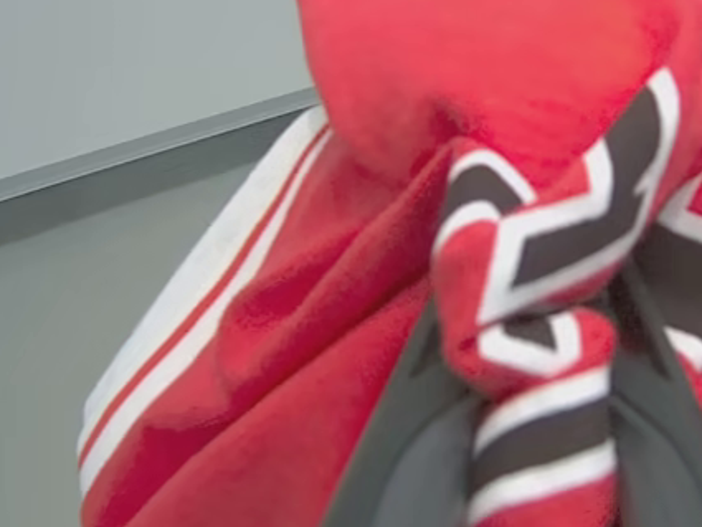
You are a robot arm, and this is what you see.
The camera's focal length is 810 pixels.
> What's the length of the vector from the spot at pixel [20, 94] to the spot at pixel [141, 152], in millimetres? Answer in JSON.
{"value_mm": 108}
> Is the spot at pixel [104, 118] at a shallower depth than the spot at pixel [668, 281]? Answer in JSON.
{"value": false}
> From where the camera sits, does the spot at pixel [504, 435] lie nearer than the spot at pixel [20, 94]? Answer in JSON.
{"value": true}
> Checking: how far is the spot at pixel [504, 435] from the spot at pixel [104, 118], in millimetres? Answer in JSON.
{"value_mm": 651}
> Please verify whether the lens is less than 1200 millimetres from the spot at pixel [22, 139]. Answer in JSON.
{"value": true}
